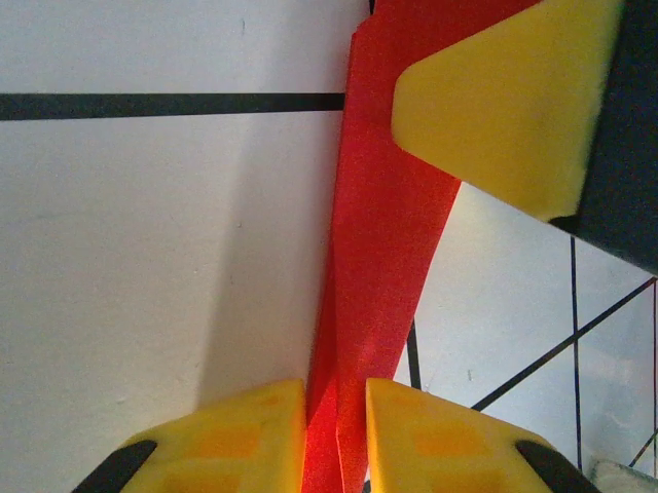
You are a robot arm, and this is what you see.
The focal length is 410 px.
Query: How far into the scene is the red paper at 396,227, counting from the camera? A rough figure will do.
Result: Close to 4in.
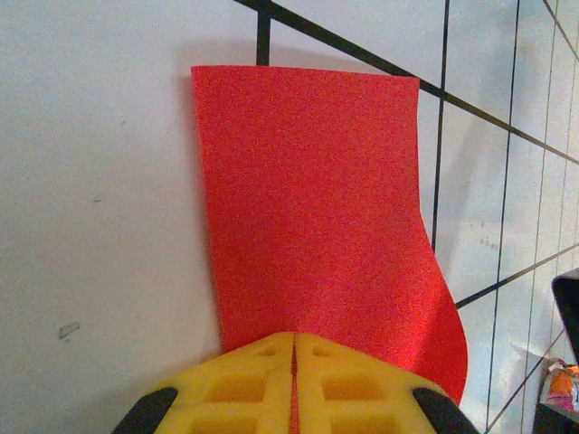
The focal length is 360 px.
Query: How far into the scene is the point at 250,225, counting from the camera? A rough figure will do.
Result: Close to 3in.
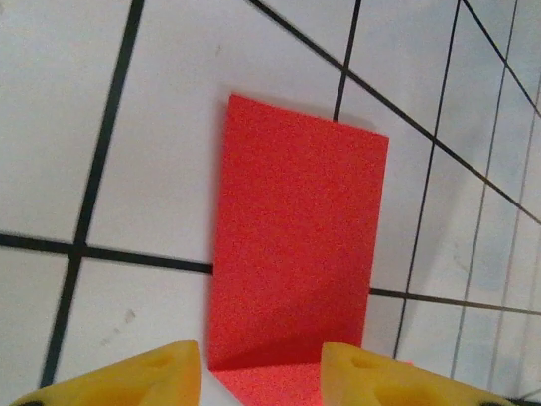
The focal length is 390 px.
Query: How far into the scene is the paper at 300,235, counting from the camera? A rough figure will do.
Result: Close to 6in.
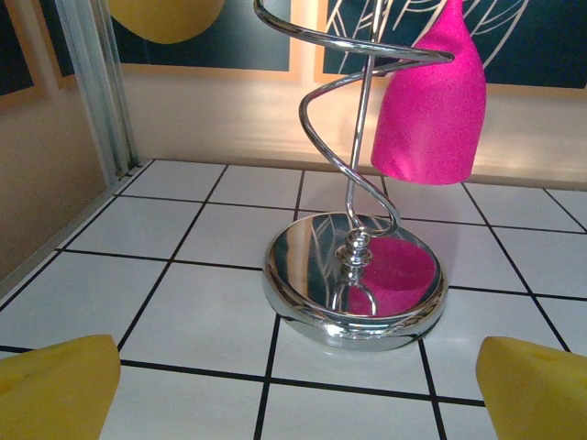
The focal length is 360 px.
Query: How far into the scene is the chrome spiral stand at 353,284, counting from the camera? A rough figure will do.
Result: Close to 11in.
